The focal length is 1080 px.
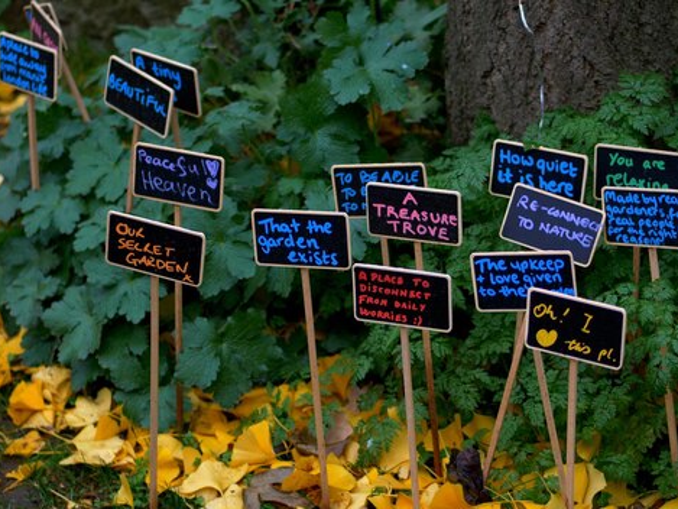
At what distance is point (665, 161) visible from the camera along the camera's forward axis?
3246mm

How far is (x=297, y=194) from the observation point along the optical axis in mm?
3892

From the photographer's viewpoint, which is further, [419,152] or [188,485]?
[419,152]

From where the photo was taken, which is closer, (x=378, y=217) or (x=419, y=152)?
(x=378, y=217)

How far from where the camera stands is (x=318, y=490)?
3.35m

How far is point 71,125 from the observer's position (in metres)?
4.34

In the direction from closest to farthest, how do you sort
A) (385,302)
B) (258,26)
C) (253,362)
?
(385,302)
(253,362)
(258,26)

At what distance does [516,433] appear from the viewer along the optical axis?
133 inches

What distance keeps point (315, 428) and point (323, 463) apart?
0.12 metres

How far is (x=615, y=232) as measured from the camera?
3.11 metres

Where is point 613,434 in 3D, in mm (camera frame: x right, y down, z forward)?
(829, 543, 3260)

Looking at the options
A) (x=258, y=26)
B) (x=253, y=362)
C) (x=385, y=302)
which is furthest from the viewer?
(x=258, y=26)

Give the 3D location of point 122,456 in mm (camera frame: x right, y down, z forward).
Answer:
(-727, 676, 3606)

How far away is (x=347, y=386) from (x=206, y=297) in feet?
1.93

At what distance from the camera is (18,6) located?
19.6 ft

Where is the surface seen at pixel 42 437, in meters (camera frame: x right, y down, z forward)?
(-1.03, 0.64, 3.75)

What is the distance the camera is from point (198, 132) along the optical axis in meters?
4.04

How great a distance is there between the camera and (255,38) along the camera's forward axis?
4.73m

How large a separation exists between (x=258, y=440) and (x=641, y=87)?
66.4 inches

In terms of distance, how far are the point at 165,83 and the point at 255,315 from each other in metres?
0.88

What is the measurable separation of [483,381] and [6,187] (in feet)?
7.18

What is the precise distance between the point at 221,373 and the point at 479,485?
0.96 m

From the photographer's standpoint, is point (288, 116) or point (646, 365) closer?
point (646, 365)
